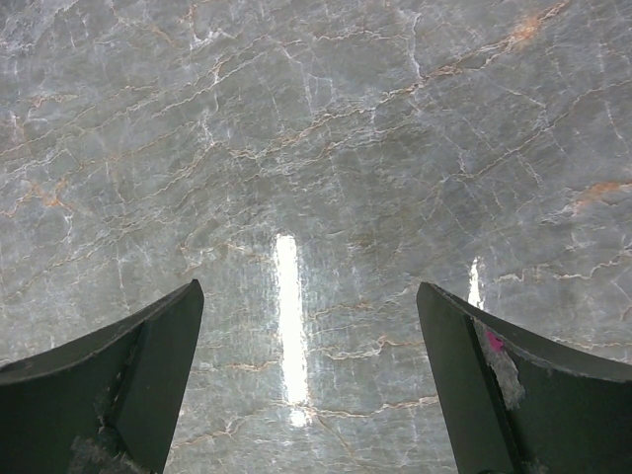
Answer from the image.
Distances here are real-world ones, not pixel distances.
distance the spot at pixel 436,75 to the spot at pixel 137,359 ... 22.1 centimetres
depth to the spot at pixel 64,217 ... 31.4 centimetres
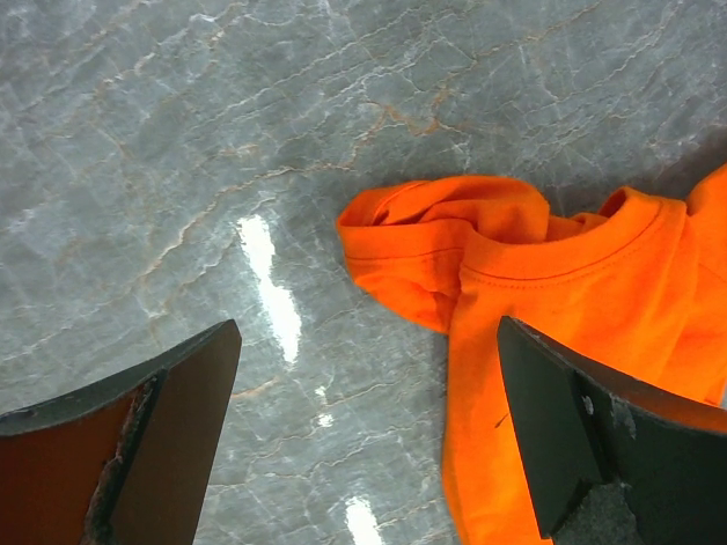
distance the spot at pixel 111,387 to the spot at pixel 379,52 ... 20.5 centimetres
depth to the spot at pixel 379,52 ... 23.3 centimetres
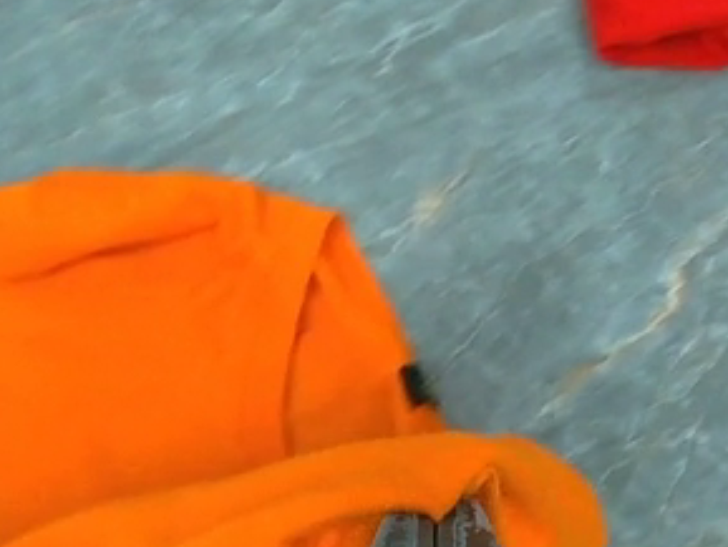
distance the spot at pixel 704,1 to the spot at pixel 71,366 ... 31.6 centimetres
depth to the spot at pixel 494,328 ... 41.6 centimetres
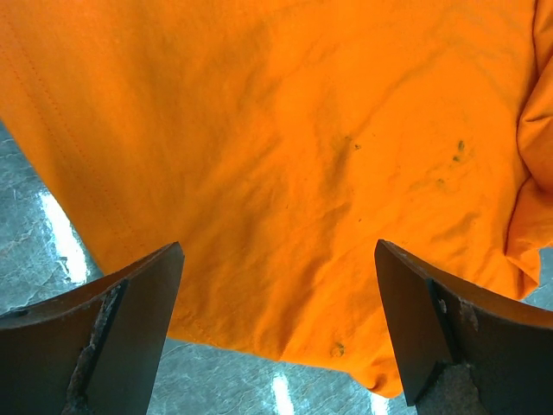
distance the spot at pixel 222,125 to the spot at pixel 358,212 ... 9.8 centimetres
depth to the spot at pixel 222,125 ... 17.2 centimetres
